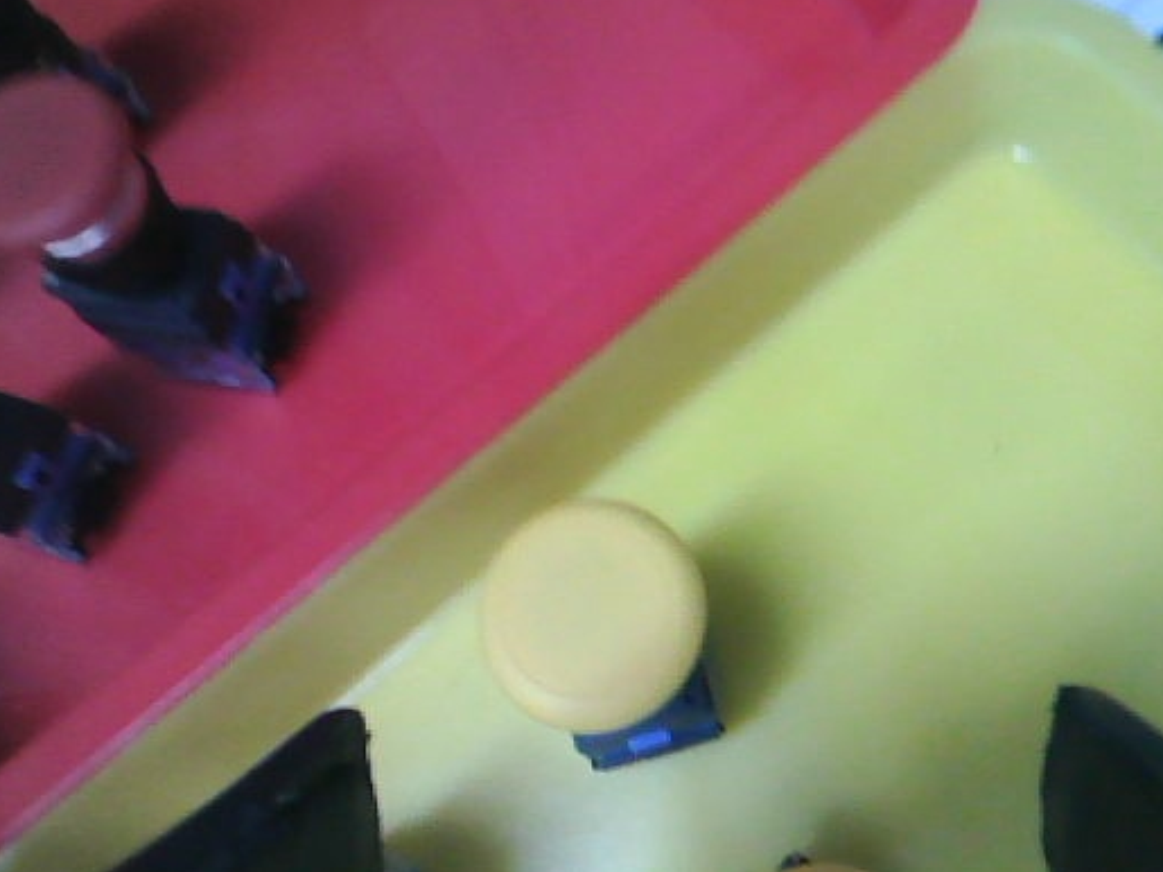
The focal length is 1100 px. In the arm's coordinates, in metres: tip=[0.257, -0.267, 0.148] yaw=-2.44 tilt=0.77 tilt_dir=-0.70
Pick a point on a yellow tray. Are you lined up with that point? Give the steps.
Yellow tray: at (1053, 398)
Where the gripper would land if it went straight down: (822, 862)
Gap right in the picture ~ 0.061 m
Gap up in the picture ~ 0.102 m
Picture right, in the arm's axes = (cos(yaw), sin(yaw)) = (cos(-2.44), sin(-2.44)) = (-0.764, -0.645)
Picture up, in the arm's axes = (-sin(yaw), cos(yaw)) = (0.645, -0.764)
Move = gap right * picture right + gap up * picture up = 0.061 * (-0.764, -0.645) + 0.102 * (0.645, -0.764) = (0.019, -0.117) m
Target = tip + move = (0.257, -0.267) + (0.019, -0.117) = (0.276, -0.384) m
Length of the move = sqrt(0.019**2 + (-0.117)**2) = 0.119 m
Lined up (within 0.02 m)? 0.119 >= 0.02, so no
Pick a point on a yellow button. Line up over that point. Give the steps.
Yellow button: at (590, 590)
Where the gripper would land if it went straight down: (822, 862)
Gap right in the picture ~ -0.029 m
Gap up in the picture ~ 0.038 m
Picture right, in the arm's axes = (cos(yaw), sin(yaw)) = (cos(-2.44), sin(-2.44)) = (-0.764, -0.645)
Picture up, in the arm's axes = (-sin(yaw), cos(yaw)) = (0.645, -0.764)
Move = gap right * picture right + gap up * picture up = -0.029 * (-0.764, -0.645) + 0.038 * (0.645, -0.764) = (0.047, -0.010) m
Target = tip + move = (0.257, -0.267) + (0.047, -0.010) = (0.304, -0.277) m
Length of the move = sqrt(0.047**2 + (-0.010)**2) = 0.048 m
Lined up already (within 0.02 m)? 0.048 >= 0.02, so no
